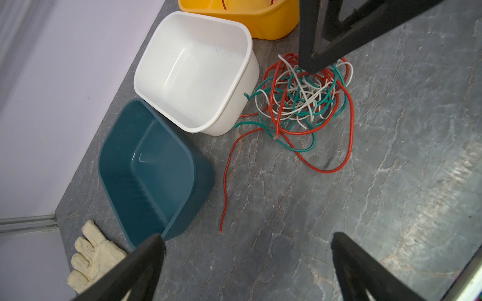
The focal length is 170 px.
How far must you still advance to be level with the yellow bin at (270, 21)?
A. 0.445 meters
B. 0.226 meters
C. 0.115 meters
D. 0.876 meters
B.
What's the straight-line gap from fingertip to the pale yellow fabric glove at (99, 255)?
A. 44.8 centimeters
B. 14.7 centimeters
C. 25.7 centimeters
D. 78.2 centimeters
A.
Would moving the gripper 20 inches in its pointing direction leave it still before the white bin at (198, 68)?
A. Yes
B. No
B.
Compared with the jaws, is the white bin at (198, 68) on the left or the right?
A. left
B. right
A.
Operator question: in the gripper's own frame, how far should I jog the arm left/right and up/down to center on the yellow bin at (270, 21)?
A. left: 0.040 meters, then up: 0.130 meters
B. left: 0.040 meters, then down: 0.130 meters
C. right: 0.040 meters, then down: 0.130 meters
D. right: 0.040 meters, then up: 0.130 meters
D.
